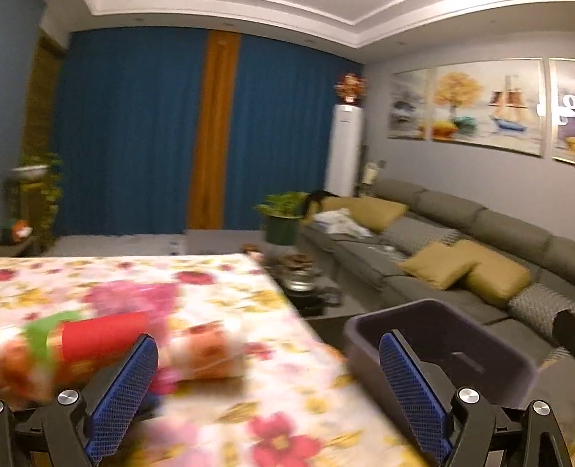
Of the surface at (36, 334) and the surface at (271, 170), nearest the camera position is the surface at (36, 334).
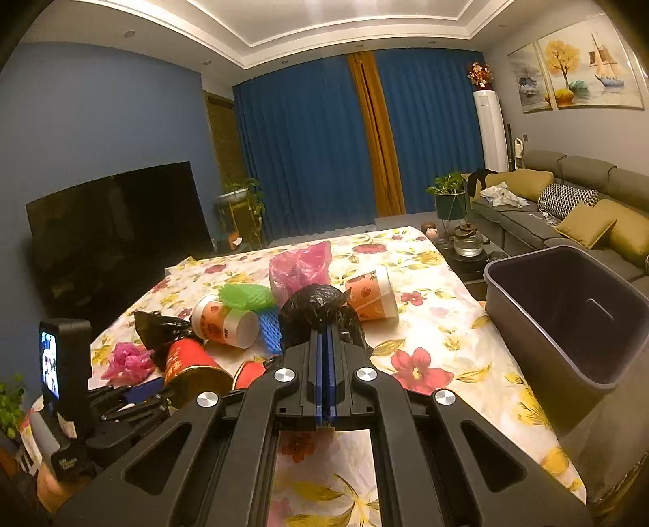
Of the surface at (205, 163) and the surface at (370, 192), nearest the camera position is the surface at (205, 163).
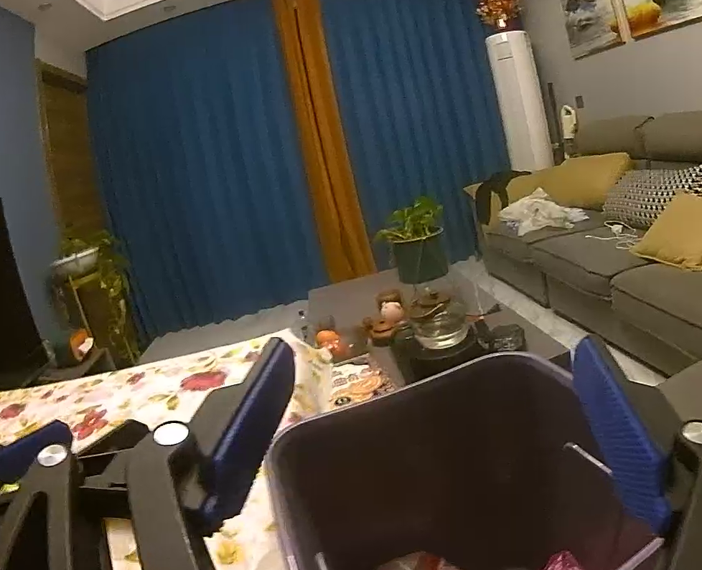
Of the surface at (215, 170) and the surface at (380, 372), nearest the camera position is the surface at (380, 372).
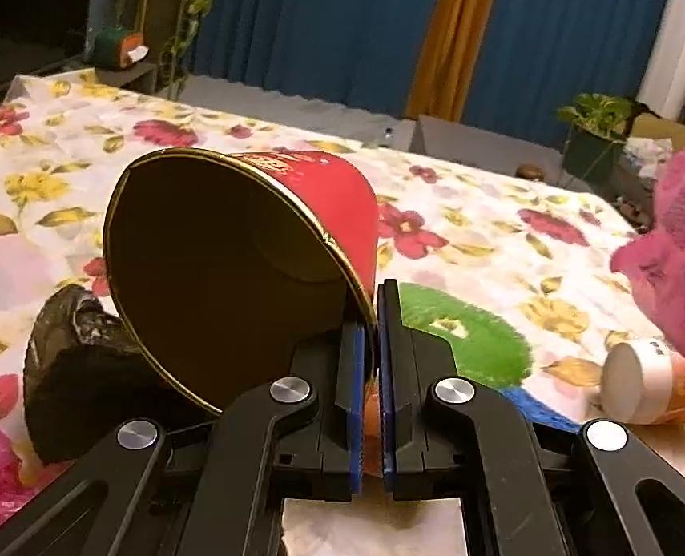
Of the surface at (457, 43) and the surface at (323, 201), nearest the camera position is the surface at (323, 201).
